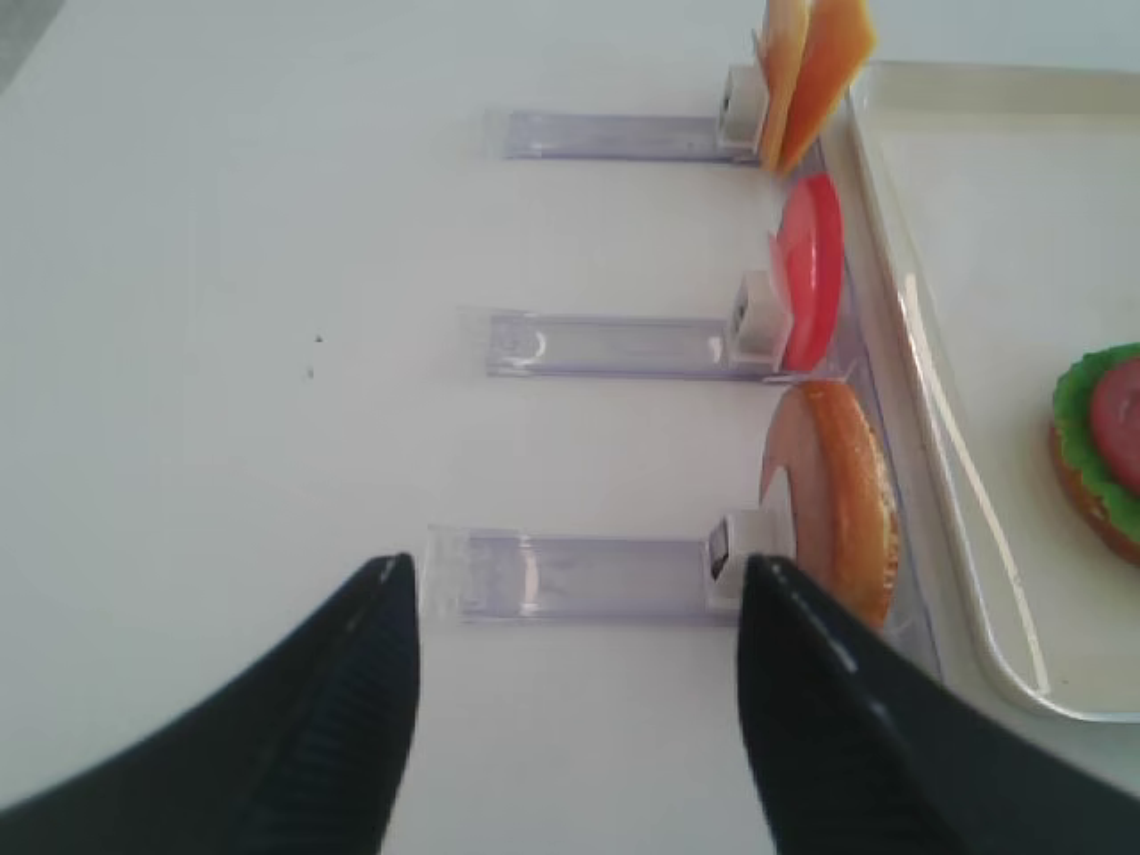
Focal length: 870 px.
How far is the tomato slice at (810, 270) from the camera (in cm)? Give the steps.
Real size ≈ 7.4 cm
Edge pixels: (807, 179), (815, 366)
Apparent size = √((815 − 807)² + (366 − 179)²) = 187 px
Depth = focal length × real size / apparent size = 870 × 7.4 / 187 = 34.4 cm
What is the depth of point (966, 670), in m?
0.312
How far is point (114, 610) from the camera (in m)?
0.318
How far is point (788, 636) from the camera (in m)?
0.095
